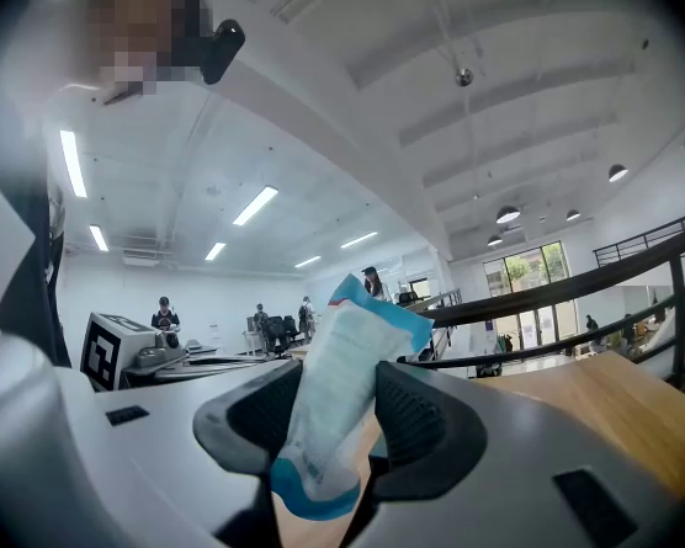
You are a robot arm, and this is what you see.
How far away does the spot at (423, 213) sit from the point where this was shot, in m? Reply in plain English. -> That's 3.39 meters.
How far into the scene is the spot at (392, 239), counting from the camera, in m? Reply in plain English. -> It's about 6.20 meters away.
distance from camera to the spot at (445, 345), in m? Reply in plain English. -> Maybe 2.64 meters.
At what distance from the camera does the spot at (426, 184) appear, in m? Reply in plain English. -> The spot at (426, 184) sits about 4.10 meters away.
